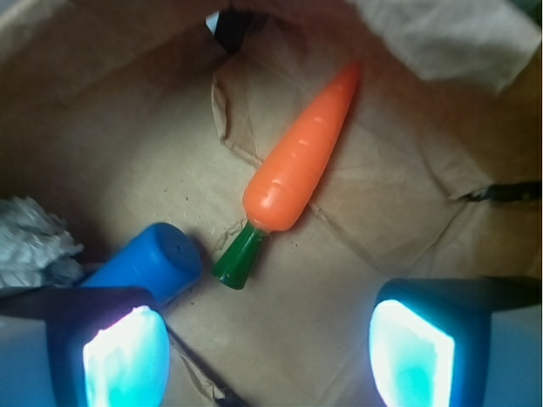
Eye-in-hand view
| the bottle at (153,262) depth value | 12cm. |
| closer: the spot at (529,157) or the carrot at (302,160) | The spot at (529,157). |
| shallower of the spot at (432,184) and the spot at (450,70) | The spot at (450,70). |
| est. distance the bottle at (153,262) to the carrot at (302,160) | 8cm. |
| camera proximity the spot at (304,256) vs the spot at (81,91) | The spot at (81,91). |
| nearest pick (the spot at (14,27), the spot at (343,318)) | The spot at (14,27). |
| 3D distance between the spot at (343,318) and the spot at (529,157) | 11cm. |
